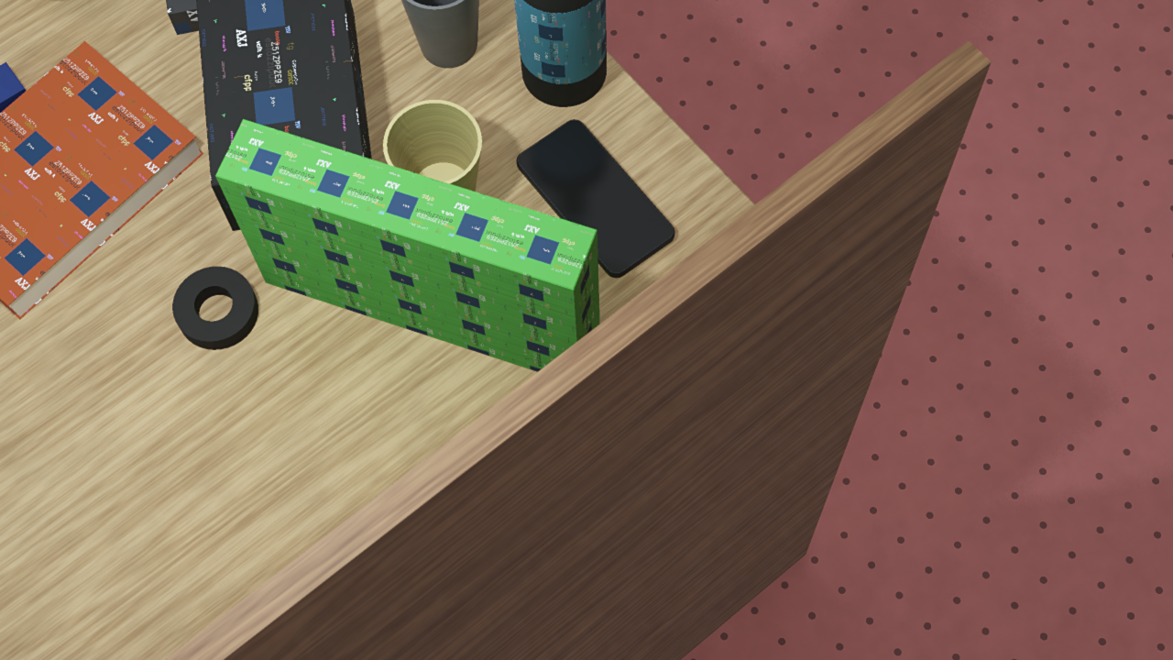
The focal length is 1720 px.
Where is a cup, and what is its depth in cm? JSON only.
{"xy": [435, 142], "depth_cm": 147.3}
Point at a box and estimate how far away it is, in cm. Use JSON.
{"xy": [280, 74], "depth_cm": 144.1}
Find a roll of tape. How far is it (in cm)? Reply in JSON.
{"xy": [206, 289], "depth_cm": 144.2}
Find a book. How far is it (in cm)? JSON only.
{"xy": [78, 170], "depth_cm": 147.1}
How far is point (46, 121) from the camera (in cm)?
149.0
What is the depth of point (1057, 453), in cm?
214.8
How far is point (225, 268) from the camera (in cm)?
144.6
